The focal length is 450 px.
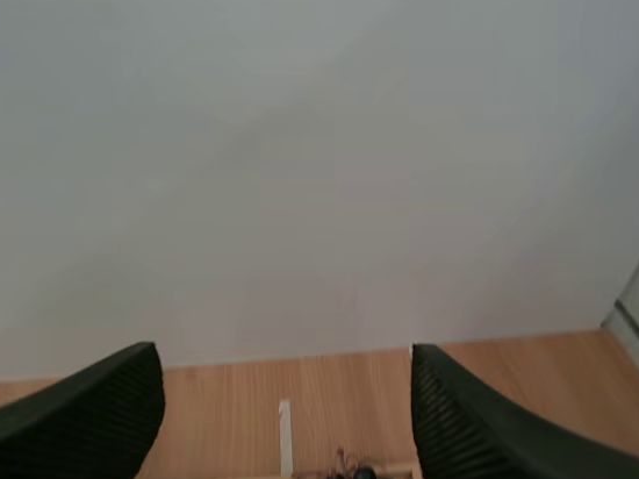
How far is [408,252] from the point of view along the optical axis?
46.2cm

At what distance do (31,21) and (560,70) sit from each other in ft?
1.239

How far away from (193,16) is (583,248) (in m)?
0.448

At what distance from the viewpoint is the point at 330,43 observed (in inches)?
12.49

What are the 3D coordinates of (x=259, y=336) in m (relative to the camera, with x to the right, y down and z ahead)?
(-0.069, 0.113, 0.529)

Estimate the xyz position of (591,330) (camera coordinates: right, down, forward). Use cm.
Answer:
(36.0, 12.1, 57.7)

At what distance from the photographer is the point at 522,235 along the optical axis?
46.1cm

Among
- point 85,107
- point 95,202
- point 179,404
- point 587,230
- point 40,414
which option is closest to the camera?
point 40,414

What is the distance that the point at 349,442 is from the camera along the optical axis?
0.477 meters

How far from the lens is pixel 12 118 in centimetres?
33.2

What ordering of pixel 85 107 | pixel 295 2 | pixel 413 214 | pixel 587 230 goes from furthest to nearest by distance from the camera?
pixel 587 230 > pixel 413 214 > pixel 85 107 > pixel 295 2

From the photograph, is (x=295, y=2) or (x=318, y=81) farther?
(x=318, y=81)

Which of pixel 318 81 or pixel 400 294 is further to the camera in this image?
pixel 400 294

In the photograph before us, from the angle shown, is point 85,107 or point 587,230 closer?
point 85,107

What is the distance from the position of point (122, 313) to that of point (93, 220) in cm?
12.8

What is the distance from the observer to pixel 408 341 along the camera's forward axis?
1.851 ft

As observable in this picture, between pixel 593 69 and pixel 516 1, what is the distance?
0.307 ft

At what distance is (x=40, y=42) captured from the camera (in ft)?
0.985

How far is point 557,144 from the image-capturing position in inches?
15.42

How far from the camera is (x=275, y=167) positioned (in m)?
0.380

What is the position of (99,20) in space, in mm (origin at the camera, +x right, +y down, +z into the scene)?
(-142, -142, 294)

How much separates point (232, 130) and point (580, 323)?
50.9 cm

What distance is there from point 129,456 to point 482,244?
1.391 ft
